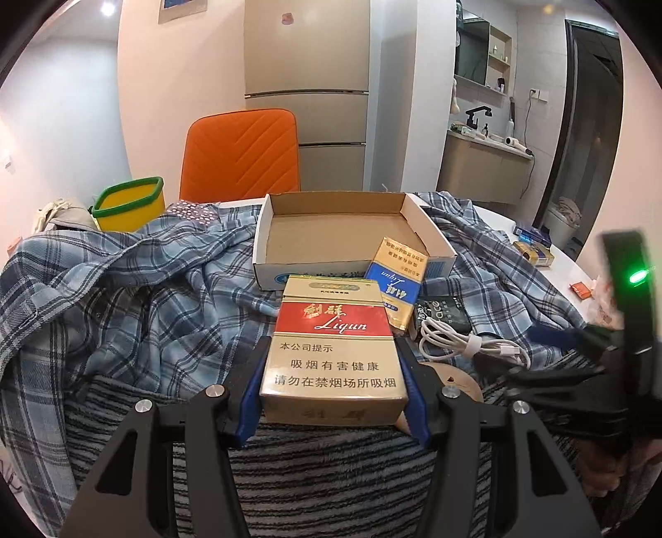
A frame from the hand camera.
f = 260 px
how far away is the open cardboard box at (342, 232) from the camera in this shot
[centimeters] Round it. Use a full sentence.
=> Measured from the camera, the open cardboard box at (342, 232) is 38 cm away.
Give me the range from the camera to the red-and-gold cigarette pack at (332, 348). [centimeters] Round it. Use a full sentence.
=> Measured from the camera, the red-and-gold cigarette pack at (332, 348) is 10 cm away.
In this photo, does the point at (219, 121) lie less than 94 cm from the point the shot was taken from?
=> Yes.
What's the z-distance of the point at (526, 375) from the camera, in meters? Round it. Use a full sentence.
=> The range from the camera to the point at (526, 375) is 0.10 m.
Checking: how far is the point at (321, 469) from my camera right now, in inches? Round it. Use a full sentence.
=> The camera sees the point at (321, 469) at a depth of 4 in.
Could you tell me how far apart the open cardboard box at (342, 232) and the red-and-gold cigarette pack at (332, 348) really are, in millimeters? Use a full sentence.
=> The estimated distance from the red-and-gold cigarette pack at (332, 348) to the open cardboard box at (342, 232) is 294 mm.
